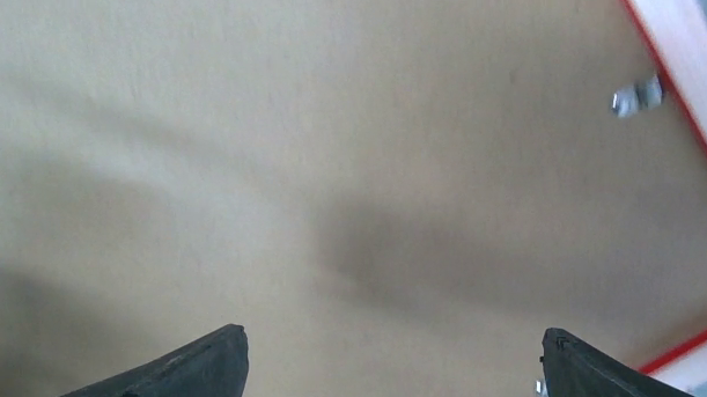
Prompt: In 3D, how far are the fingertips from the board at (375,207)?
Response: roughly 6.1 cm

